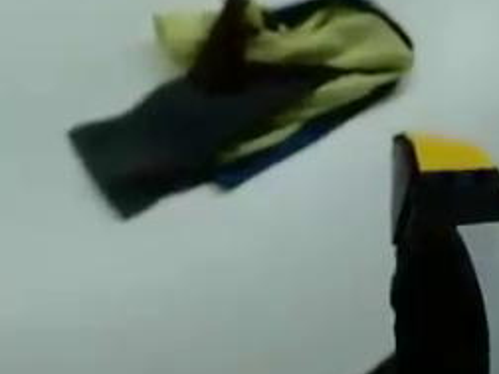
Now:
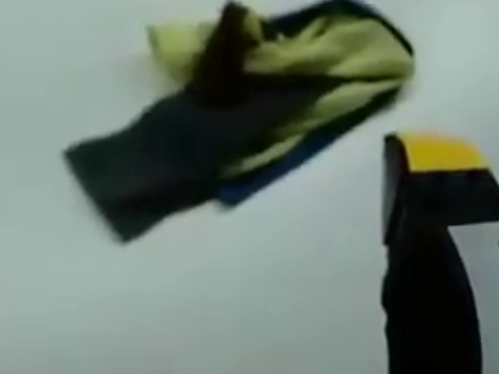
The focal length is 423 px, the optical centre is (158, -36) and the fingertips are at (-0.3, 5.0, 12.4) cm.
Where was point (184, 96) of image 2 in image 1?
[186, 82]
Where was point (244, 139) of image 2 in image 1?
[243, 125]
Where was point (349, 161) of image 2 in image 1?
[346, 150]
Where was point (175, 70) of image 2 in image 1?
[178, 56]
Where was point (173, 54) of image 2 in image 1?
[177, 41]
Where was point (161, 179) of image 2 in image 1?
[162, 161]
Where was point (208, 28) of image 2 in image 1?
[212, 17]
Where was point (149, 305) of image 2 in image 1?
[145, 283]
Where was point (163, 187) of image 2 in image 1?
[163, 169]
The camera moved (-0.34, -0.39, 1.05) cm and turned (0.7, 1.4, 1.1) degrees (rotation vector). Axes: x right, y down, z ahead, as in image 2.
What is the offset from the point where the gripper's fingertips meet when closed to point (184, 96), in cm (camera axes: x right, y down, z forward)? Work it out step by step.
Same point in image 1: (186, 82)
Lens distortion: small
Without the rotation = (186, 82) rotated by (-0.7, -1.4, -1.1) degrees = (178, 87)
Shift in y = 87 - 96 = -9 px, too small to triangulate
Depth ≈ 30.4 cm
Right of the camera ≈ 1.9 cm
Down from the camera ≈ 9.9 cm
Offset = (right, down, depth) - fingertips = (1.9, 9.9, 30.4) - (-0.3, 5.0, 12.4) = (2.2, 4.9, 18.0) cm
Between the fingers? no
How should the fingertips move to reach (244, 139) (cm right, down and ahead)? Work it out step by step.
Same point in image 1: (243, 125)
Lens distortion: too large to triangulate
Depth ≈ 26.4 cm
Right of the camera ≈ 5.8 cm
Down from the camera ≈ 11.9 cm
Offset = (right, down, depth) - fingertips = (5.8, 11.9, 26.4) - (-0.3, 5.0, 12.4) = (6.1, 6.9, 14.0) cm
Between the fingers? no
